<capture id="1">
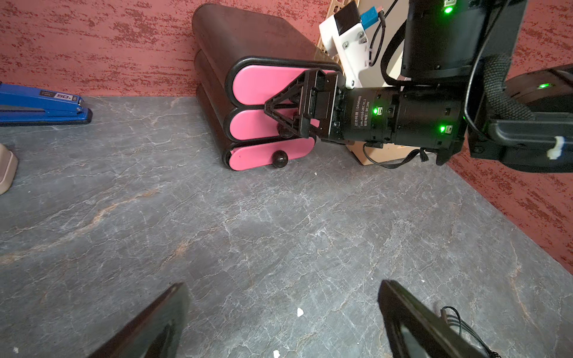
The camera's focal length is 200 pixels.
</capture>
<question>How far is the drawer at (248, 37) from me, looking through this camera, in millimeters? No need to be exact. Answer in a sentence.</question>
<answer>The depth is 279 millimeters.</answer>
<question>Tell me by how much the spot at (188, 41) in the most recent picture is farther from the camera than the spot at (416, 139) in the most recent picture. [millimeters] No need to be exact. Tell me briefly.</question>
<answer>Something like 234 millimeters.</answer>
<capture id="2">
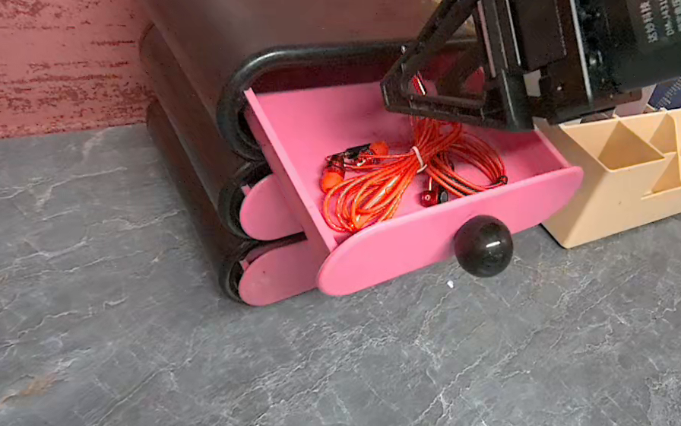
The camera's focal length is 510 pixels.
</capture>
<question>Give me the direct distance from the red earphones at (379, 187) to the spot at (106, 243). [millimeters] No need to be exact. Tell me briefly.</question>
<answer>241 millimeters</answer>
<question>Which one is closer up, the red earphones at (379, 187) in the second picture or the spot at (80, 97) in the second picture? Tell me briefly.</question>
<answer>The red earphones at (379, 187) in the second picture.</answer>
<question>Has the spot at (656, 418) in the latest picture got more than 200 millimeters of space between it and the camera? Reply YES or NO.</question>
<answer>YES.</answer>
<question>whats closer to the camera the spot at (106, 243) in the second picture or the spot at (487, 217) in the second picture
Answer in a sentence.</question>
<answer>That would be the spot at (487, 217) in the second picture.</answer>
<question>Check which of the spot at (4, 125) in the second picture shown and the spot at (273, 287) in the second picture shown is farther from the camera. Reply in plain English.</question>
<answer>Looks like the spot at (4, 125) in the second picture shown.</answer>
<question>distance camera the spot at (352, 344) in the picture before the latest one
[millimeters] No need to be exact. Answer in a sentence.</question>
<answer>It's 245 millimeters away.</answer>
